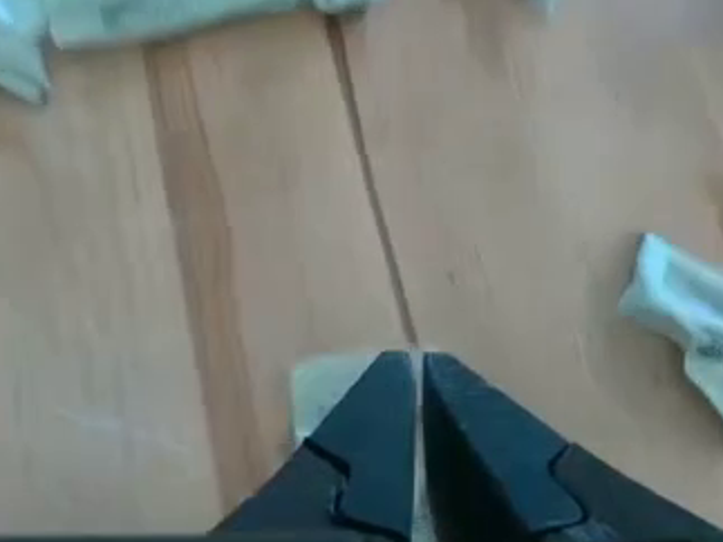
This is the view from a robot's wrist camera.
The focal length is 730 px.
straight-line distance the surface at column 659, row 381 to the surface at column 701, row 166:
5.4 cm.
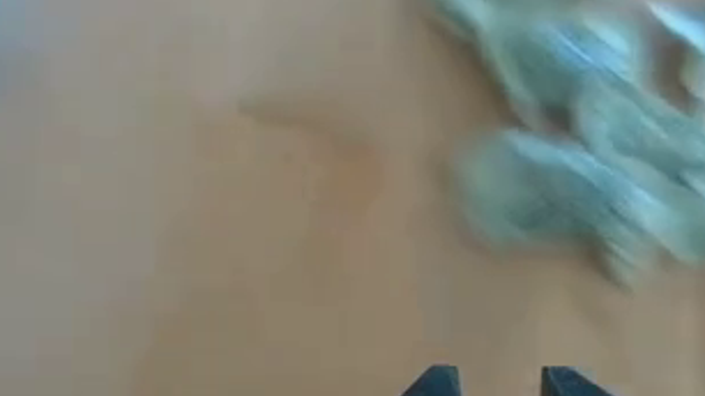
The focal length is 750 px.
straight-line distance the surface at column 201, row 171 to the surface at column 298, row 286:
3.2 cm.
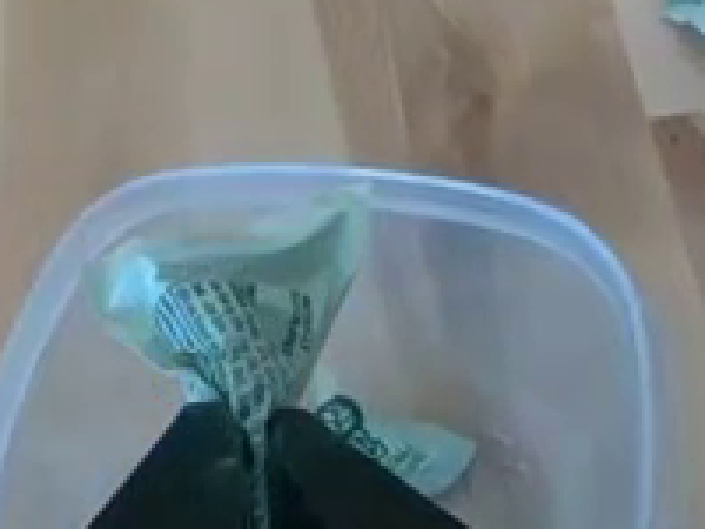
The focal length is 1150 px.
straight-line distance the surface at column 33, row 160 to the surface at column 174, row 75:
3.6 cm.
